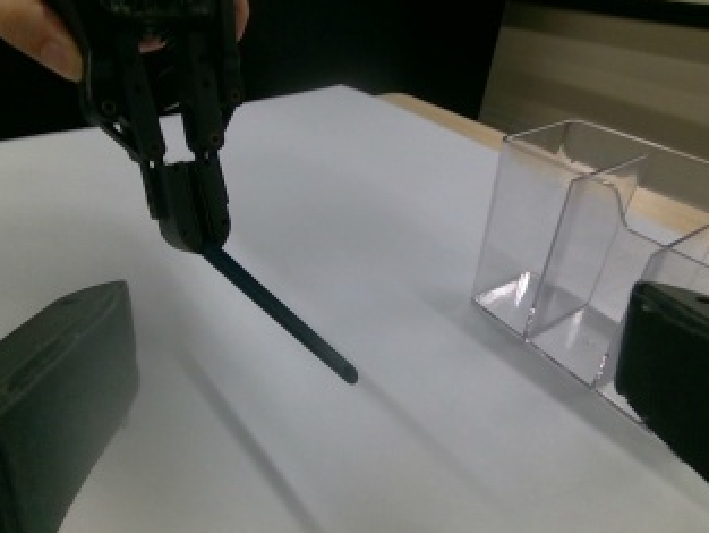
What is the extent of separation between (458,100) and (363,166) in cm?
105.7

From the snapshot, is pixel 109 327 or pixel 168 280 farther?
pixel 168 280

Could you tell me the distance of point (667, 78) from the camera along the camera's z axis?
132.0cm

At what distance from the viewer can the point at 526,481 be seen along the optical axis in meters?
0.201

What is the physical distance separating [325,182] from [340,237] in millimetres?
90

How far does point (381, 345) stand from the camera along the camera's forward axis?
262mm

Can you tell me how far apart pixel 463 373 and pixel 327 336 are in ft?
0.239

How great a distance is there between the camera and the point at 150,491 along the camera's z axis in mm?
189

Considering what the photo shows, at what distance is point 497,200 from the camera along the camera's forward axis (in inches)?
10.00

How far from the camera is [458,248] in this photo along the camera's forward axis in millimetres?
344

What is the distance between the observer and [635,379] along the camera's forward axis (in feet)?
0.285

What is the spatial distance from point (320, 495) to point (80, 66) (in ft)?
0.611

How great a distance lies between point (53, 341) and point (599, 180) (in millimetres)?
205

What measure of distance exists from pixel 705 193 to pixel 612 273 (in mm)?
61

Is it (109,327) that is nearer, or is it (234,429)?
(109,327)

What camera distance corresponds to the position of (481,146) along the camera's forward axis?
50.0 centimetres

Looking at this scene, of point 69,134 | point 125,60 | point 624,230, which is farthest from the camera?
point 69,134

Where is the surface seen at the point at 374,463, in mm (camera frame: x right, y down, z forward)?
(8, 82, 205)

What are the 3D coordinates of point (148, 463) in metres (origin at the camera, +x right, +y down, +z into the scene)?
(-0.085, 0.081, 0.199)

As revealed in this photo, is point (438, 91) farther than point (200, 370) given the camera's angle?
Yes

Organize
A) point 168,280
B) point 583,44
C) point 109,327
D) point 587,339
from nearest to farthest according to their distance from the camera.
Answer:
point 109,327, point 587,339, point 168,280, point 583,44

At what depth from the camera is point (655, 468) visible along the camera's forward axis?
20.8 cm

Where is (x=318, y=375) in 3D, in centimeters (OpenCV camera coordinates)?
(-1.8, 5.4, 24.3)
